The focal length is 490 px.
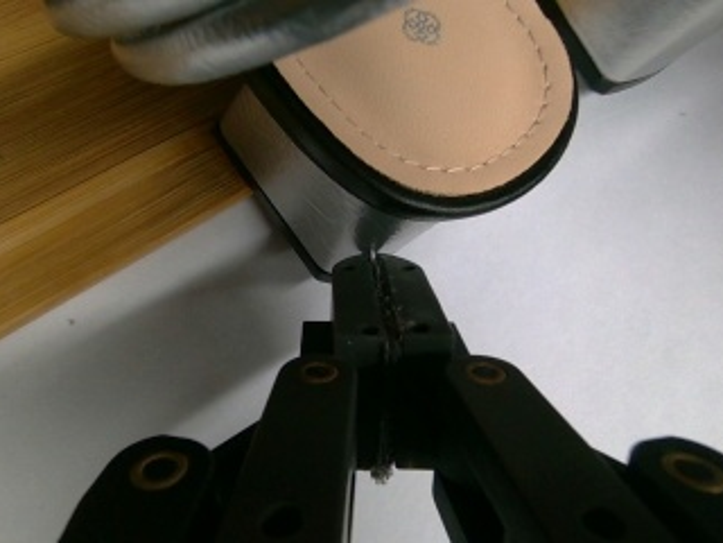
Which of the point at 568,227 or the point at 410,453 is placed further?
the point at 568,227

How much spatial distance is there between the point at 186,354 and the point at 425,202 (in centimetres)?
7.4

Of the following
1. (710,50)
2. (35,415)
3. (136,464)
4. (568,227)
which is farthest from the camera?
(710,50)

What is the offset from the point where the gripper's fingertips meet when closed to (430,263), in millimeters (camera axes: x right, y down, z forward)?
(17, -10, 31)

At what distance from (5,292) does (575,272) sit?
158 mm

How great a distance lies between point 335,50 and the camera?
8.2 centimetres

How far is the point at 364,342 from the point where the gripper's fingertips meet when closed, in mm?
35

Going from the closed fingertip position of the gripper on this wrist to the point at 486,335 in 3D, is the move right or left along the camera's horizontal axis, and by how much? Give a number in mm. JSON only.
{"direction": "right", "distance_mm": 34}

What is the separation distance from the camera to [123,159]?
0.118 metres

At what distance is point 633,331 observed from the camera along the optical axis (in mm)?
167

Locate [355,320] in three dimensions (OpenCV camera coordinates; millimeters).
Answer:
(-1, 8, 84)

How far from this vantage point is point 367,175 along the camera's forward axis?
3.15 inches

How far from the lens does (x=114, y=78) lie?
0.393ft

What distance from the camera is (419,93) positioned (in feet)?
0.276

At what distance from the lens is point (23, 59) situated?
114 millimetres

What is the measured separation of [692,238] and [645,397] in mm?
60

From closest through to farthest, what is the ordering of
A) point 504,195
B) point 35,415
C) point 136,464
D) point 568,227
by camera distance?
point 136,464 < point 504,195 < point 35,415 < point 568,227

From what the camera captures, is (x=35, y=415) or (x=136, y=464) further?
(x=35, y=415)

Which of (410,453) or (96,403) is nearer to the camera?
(410,453)

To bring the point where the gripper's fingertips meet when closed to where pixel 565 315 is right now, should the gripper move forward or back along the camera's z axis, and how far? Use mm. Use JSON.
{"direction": "forward", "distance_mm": 45}

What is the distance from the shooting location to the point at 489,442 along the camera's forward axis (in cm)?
6.1

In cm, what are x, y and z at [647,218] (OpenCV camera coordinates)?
(9.8, -1.8, 17.5)

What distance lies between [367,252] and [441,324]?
2.4 centimetres

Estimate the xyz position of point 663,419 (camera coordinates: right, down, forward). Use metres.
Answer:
(0.099, 0.049, 0.166)

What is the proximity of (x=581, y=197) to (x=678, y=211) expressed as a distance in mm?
42

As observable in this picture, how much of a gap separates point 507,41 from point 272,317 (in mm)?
83

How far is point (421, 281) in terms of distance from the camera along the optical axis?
9.4 centimetres
